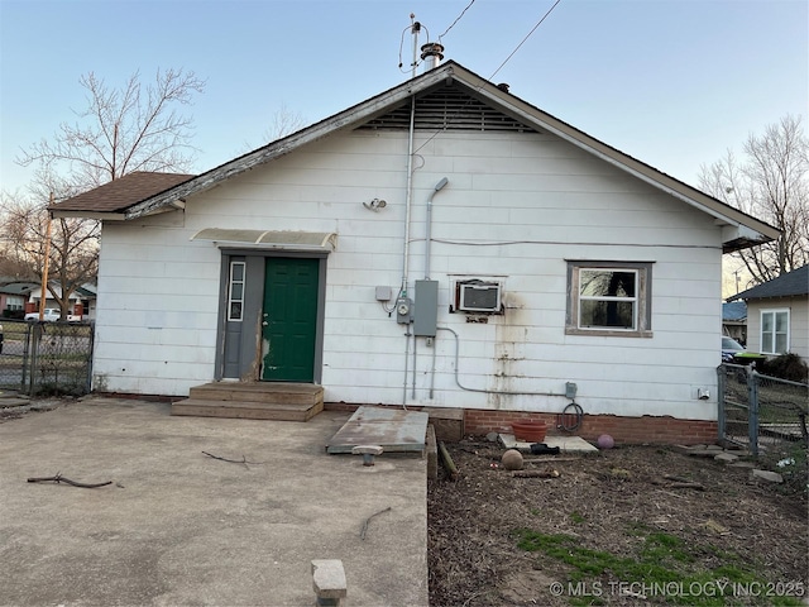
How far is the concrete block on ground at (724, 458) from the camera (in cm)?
696.9
